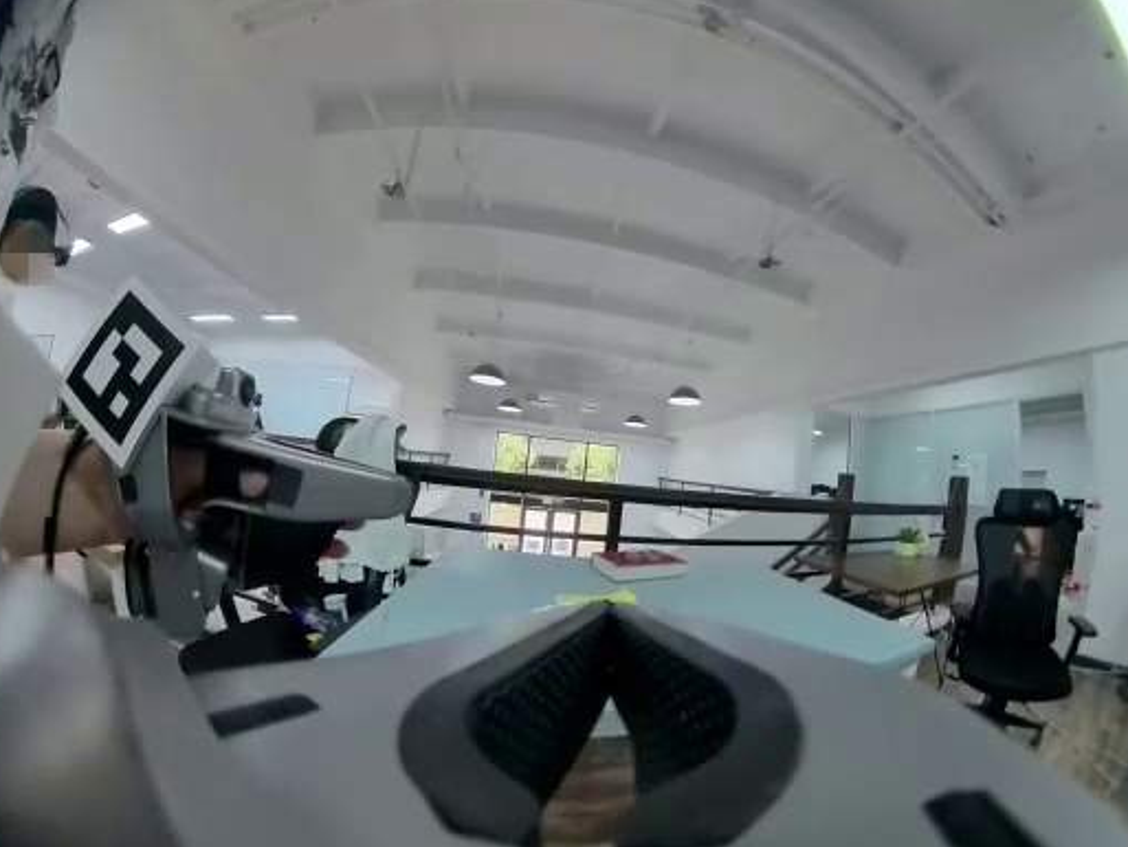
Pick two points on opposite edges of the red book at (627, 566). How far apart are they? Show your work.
Physical size: about 30.0 cm
Endpoints: (594, 566), (687, 566)
Size in the image = 687 - 594 = 93 px
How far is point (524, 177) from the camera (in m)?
2.640
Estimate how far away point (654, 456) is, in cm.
715.2
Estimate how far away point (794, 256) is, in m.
3.209
